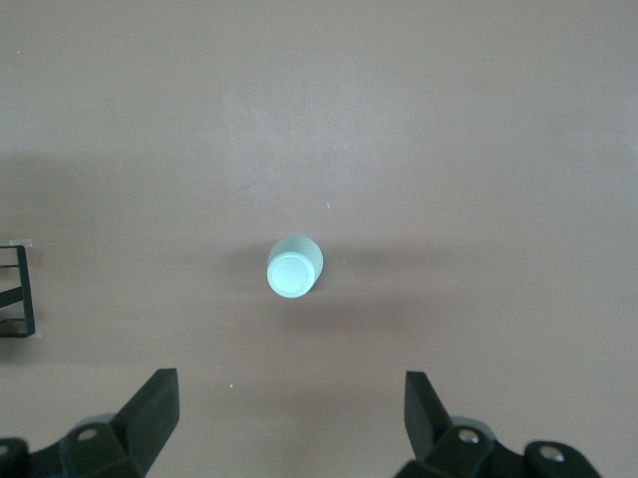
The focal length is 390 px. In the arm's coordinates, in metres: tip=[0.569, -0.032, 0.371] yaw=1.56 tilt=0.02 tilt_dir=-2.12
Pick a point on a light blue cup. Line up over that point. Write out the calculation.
Light blue cup: pixel (295, 261)
Where the gripper would land: (313, 263)
Offset right in the picture ≈ -0.020 m
Offset up in the picture ≈ 0.005 m
Picture right, in the arm's axes = (cos(yaw), sin(yaw)) = (cos(1.56), sin(1.56)) = (0.011, 1.000)
Picture up, in the arm's axes = (-sin(yaw), cos(yaw)) = (-1.000, 0.011)
Move = offset right * picture right + offset up * picture up = -0.020 * (0.011, 1.000) + 0.005 * (-1.000, 0.011) = (-0.005, -0.020) m
New position = tip + move = (0.569, -0.032) + (-0.005, -0.020) = (0.564, -0.052) m
Length of the move = sqrt((-0.005)^2 + (-0.020)^2) = 0.021 m
Lined up to begin with (within 0.02 m)? 0.021 >= 0.02, so no
